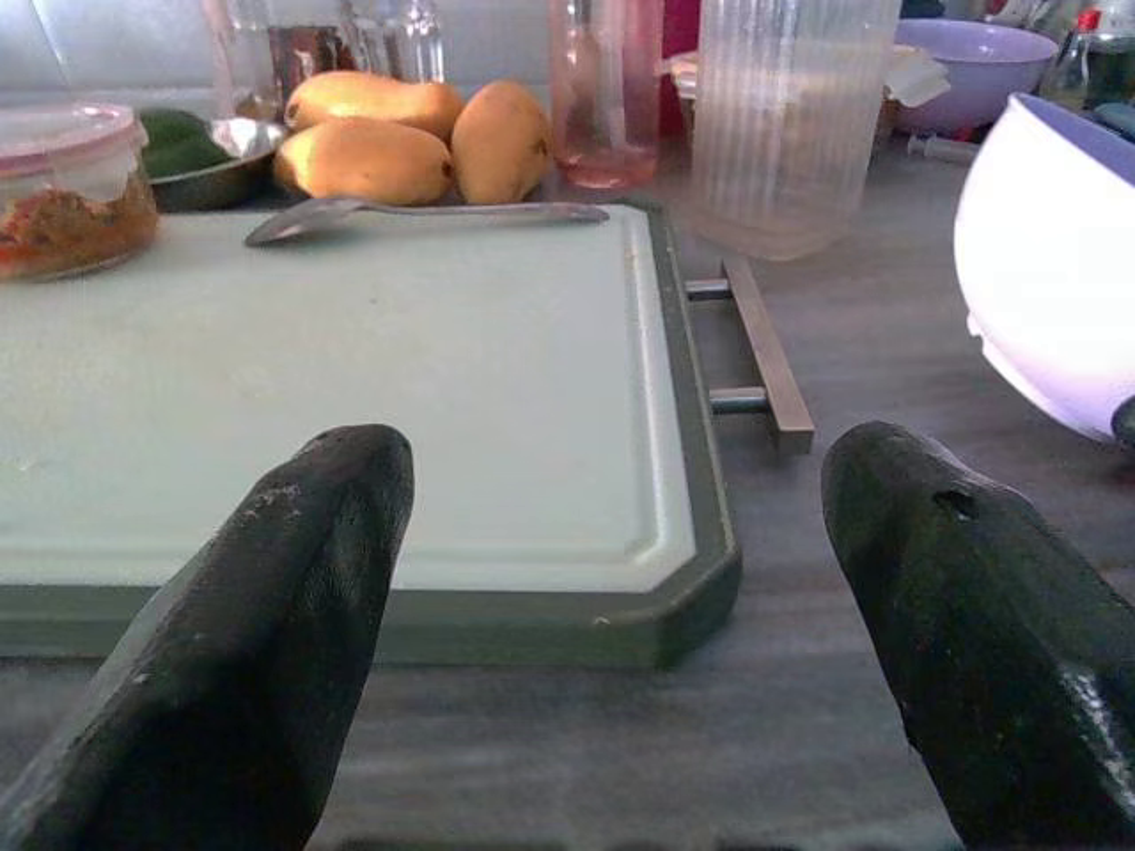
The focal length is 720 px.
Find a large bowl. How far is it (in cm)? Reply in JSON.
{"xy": [1047, 211], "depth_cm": 18.5}
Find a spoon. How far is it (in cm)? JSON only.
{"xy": [313, 213], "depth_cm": 35.9}
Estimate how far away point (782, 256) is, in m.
0.360
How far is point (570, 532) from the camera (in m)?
0.181
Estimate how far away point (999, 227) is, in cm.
19.9
